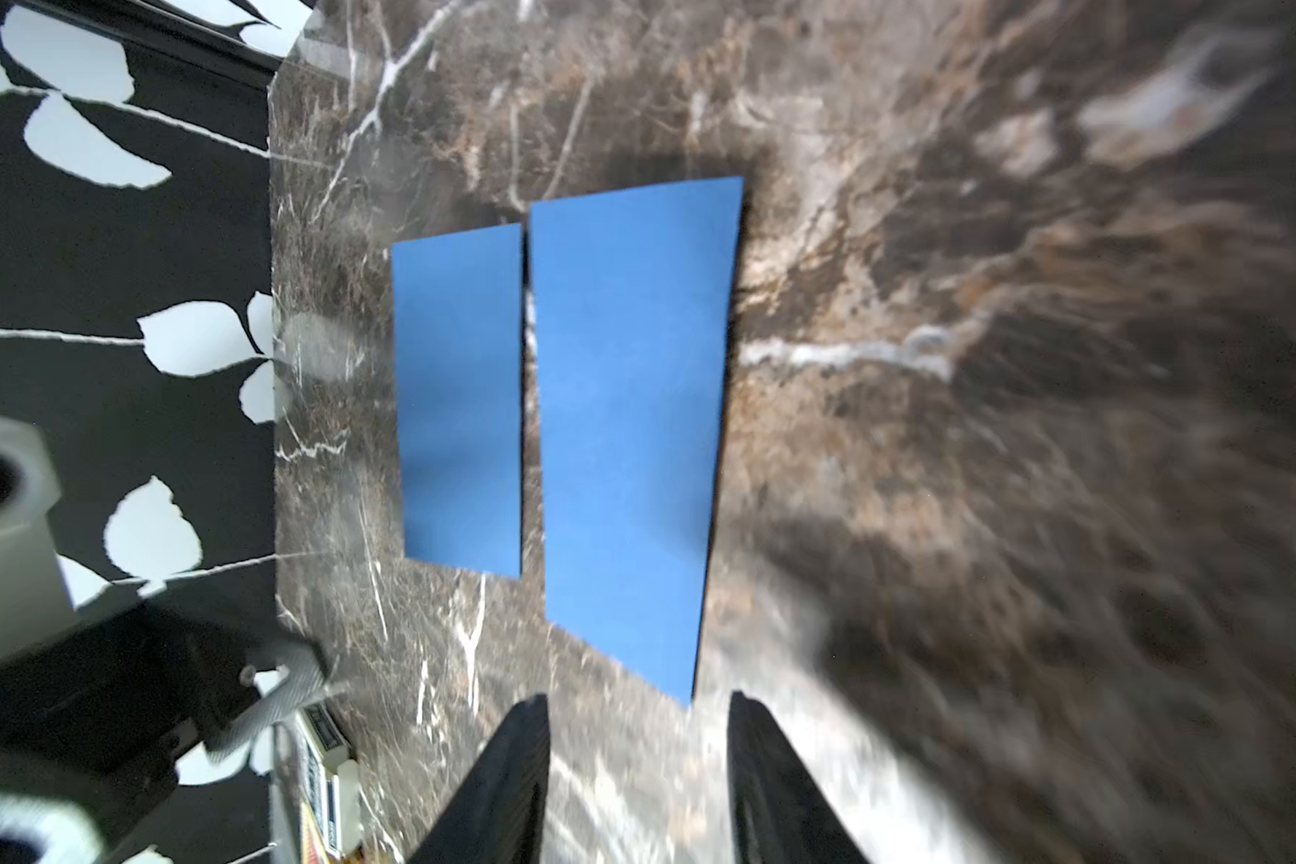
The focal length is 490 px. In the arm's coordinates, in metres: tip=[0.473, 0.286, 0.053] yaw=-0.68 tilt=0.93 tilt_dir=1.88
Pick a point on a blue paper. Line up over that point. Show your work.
Blue paper: at (630, 252)
Where the gripper would land: (737, 666)
Offset right in the picture ~ -0.028 m
Offset up in the picture ~ 0.097 m
Picture right, in the arm's axes = (cos(yaw), sin(yaw)) = (cos(-0.68), sin(-0.68)) = (0.778, -0.629)
Picture up, in the arm's axes = (-sin(yaw), cos(yaw)) = (0.629, 0.778)
Move = offset right * picture right + offset up * picture up = -0.028 * (0.778, -0.629) + 0.097 * (0.629, 0.778) = (0.039, 0.093) m
Goal = tip + move = (0.473, 0.286) + (0.039, 0.093) = (0.512, 0.379) m
Distance to move = sqrt(0.039**2 + 0.093**2) = 0.101 m
Already lined up (within 0.02 m)? 0.101 >= 0.02, so no
